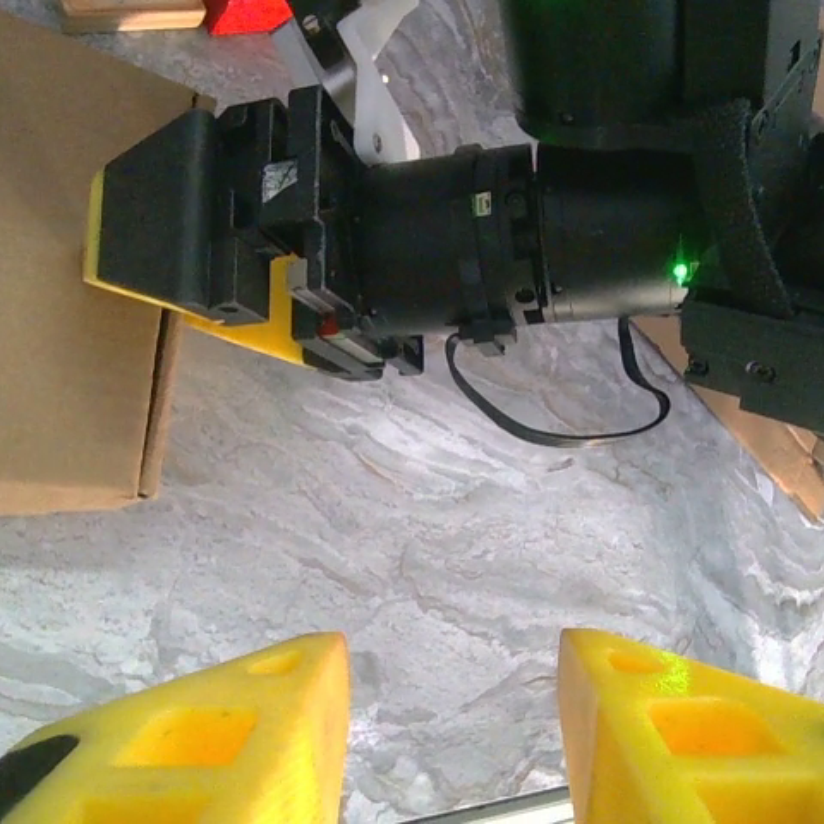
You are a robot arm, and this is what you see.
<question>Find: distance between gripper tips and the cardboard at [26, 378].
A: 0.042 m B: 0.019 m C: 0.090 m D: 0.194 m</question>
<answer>D</answer>
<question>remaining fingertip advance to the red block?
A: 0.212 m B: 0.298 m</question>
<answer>B</answer>
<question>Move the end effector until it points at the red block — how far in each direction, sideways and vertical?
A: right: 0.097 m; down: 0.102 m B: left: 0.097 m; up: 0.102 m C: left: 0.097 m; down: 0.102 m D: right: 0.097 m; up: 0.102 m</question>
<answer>B</answer>
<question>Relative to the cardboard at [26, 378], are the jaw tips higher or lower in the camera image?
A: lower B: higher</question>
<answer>A</answer>
